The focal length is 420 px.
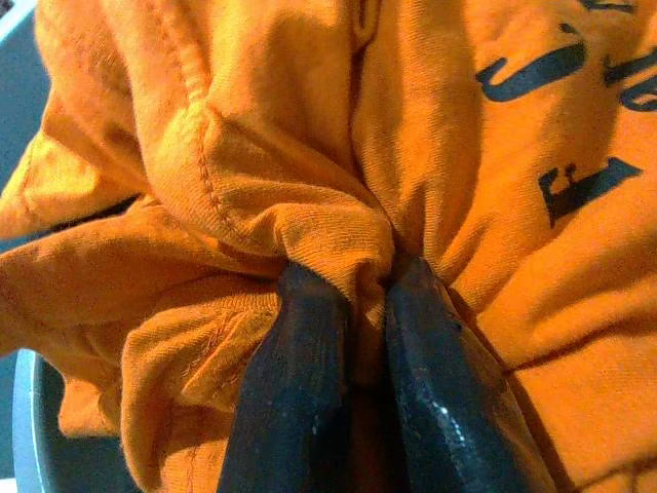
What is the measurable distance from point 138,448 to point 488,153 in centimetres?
10.7

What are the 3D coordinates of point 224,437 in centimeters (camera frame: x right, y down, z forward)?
(-2.6, 4.6, 10.0)

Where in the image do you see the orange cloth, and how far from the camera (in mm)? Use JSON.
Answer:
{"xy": [309, 216], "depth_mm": 82}

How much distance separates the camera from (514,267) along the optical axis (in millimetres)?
89

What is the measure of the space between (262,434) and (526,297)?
0.059m

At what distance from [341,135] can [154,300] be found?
0.062 meters

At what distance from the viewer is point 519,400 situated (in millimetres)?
85

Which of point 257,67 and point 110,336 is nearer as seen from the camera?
point 257,67

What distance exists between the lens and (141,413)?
9.6 centimetres

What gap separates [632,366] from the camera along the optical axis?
0.254ft

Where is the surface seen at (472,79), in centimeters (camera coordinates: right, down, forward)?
(3.1, -3.7, 9.0)

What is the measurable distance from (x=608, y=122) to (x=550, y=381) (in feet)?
0.183

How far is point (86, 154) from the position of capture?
11.4cm

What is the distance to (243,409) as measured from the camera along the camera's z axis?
6.2cm

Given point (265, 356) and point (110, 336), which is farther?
point (110, 336)

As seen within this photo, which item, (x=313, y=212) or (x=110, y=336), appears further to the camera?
(x=110, y=336)

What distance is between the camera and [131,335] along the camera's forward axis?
0.095 m

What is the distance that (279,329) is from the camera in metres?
0.070
